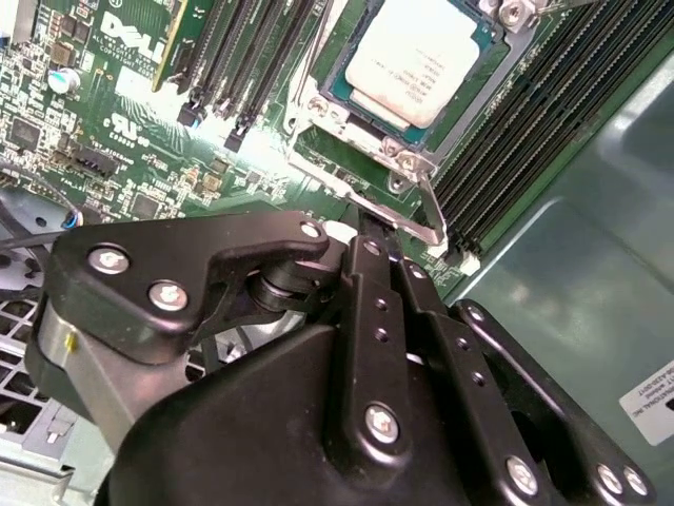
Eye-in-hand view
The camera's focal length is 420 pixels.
pixel (199,111)–pixel (387,354) distance (cm): 13.4
depth at pixel (199,111) (cm): 16.9
Euclidean distance pixel (273,386) to pixel (542,148) (cm): 17.6
sensor-to-pixel (387,354) distance (cm): 8.1
pixel (31,58) camera distance (cm): 17.2
depth at pixel (193,69) (cm): 16.9
